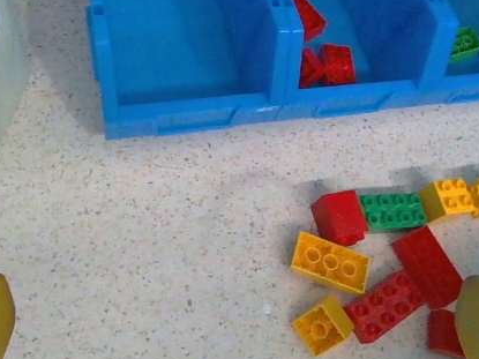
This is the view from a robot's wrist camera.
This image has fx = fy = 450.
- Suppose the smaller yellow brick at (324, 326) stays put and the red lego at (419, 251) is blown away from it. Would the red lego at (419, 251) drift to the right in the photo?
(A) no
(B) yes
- (B) yes
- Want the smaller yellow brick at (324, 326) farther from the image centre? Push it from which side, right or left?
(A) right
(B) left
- (B) left
